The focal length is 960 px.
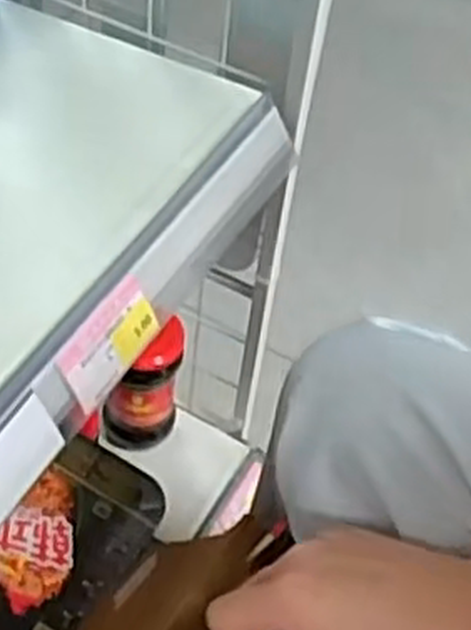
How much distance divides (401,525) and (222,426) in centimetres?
46.2

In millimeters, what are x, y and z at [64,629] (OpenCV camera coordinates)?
(-104, 189, 582)

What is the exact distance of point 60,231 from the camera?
56.2 cm

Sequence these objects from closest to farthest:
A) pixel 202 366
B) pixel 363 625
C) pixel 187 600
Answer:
pixel 363 625, pixel 187 600, pixel 202 366

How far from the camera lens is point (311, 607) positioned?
0.388m

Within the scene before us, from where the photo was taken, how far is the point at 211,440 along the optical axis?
2.869 feet

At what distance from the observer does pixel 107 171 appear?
23.04 inches

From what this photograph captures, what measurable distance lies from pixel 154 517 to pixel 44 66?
1.008 feet

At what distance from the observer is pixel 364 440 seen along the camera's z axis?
439 mm

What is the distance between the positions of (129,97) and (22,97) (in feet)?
0.229

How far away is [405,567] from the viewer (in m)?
0.394

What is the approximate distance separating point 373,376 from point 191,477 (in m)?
0.435

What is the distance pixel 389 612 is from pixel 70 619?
0.267 meters

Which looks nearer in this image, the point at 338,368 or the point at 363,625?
the point at 363,625

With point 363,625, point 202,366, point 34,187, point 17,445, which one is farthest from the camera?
point 202,366

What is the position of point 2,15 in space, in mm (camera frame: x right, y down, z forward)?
(-162, -208, 642)

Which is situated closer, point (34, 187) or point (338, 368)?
point (338, 368)

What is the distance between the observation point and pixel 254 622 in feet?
1.306

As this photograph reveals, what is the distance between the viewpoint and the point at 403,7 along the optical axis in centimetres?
167.1

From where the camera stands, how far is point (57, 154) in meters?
0.584

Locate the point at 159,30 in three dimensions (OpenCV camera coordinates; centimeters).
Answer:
(-5.1, -19.2, 63.3)

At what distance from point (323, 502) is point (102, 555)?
0.214 m
